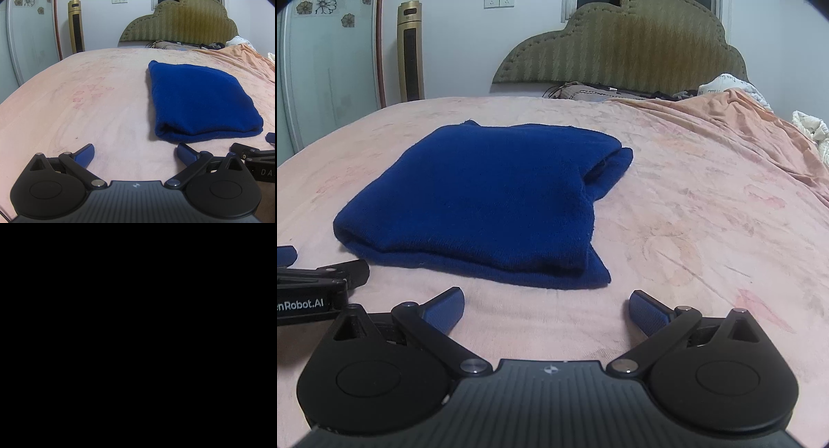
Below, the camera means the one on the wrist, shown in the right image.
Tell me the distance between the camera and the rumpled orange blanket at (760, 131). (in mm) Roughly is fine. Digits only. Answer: 489
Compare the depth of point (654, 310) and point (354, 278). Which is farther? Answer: point (354, 278)
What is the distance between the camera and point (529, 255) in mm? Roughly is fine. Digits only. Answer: 150
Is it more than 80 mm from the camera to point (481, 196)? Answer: Yep.
